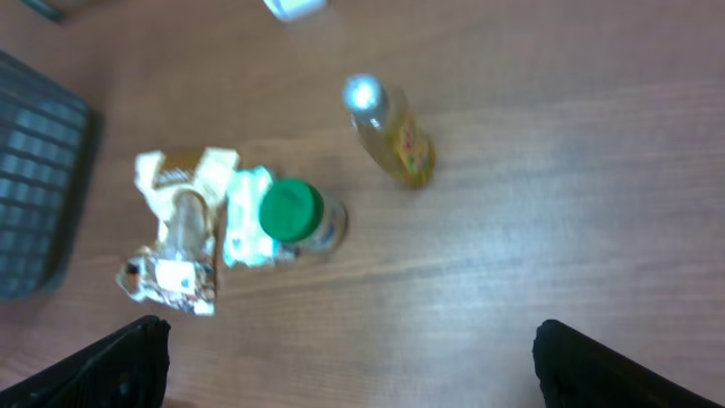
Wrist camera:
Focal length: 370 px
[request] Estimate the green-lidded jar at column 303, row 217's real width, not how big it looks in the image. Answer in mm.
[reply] ~59 mm
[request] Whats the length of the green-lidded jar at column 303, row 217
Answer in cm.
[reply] ~9.9 cm
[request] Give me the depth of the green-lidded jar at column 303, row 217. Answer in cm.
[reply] ~36.1 cm
